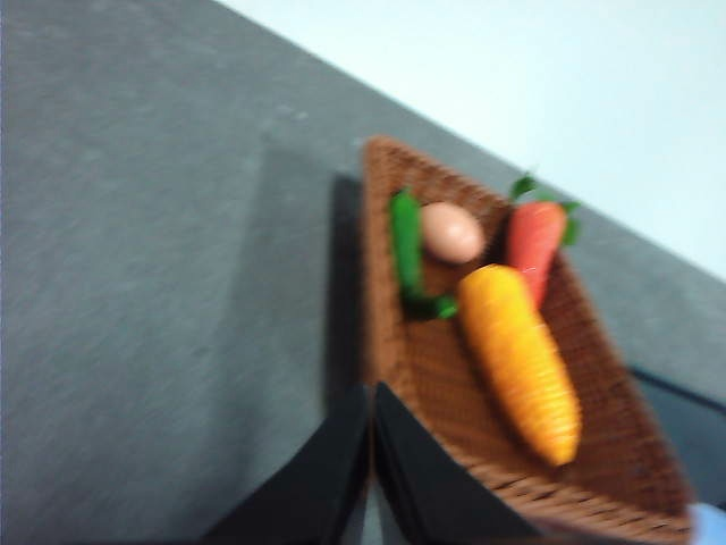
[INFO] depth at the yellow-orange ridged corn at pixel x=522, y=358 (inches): 12
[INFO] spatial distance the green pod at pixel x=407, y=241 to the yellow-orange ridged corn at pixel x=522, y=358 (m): 0.11
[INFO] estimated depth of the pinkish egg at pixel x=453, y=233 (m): 0.40
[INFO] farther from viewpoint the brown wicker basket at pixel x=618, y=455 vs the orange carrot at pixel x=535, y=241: orange carrot
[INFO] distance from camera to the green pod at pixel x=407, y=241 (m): 0.37
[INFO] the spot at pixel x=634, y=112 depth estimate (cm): 75
